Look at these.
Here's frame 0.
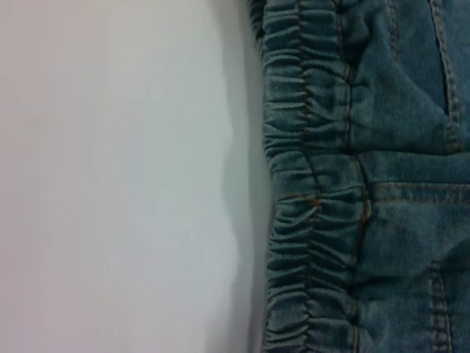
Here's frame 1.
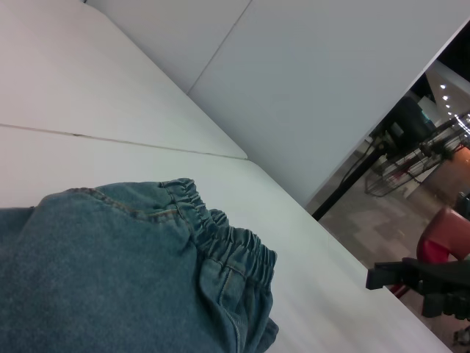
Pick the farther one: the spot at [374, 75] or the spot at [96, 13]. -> The spot at [96, 13]
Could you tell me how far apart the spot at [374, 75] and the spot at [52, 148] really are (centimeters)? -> Roughly 62.8 cm
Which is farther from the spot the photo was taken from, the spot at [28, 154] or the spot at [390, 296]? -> The spot at [390, 296]
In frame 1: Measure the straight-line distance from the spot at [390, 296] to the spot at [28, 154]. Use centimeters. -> Roughly 61.4 cm
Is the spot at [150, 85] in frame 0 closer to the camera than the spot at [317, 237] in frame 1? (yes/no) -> Yes
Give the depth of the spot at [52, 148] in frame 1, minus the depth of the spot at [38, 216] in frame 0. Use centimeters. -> 29.8 cm
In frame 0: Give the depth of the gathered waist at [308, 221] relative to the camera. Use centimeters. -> Roughly 20.1 cm
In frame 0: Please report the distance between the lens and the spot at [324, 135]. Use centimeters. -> Roughly 21.3 cm
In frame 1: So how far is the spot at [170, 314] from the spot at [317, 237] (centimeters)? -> Roughly 49.8 cm
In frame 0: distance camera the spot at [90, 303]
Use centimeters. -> Roughly 16.9 cm
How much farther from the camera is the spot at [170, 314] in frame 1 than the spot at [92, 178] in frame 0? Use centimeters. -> 14.6 cm
